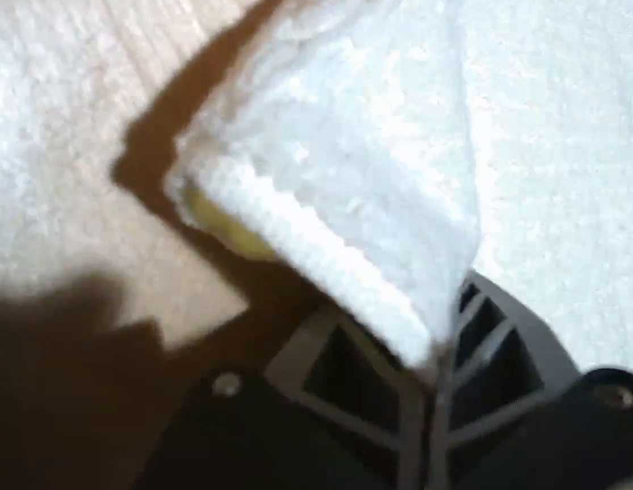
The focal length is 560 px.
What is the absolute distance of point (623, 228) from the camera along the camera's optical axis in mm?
174

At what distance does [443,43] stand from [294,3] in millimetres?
33

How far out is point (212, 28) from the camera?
0.09 m

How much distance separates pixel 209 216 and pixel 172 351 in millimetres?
21

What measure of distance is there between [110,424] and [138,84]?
4.9 cm

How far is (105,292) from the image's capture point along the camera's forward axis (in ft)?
0.27

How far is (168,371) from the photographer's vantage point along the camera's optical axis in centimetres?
9.1

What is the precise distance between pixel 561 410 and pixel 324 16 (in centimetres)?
7.1

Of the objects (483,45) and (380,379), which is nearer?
(380,379)

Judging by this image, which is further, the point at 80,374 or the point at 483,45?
the point at 483,45

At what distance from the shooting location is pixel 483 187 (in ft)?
0.40

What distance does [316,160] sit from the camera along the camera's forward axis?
3.48 inches

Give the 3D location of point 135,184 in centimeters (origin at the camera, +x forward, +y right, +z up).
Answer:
(8.3, -2.6, 0.8)

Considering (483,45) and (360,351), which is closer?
(360,351)

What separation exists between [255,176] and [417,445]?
0.04m

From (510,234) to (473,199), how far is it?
0.02 m

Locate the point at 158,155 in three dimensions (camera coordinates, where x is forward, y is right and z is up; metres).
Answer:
(0.085, -0.024, 0.013)

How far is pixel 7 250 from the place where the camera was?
7.4cm

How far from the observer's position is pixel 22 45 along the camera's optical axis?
0.233ft

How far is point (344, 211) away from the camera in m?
0.09

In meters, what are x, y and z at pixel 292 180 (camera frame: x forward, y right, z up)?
(0.085, -0.004, 0.009)
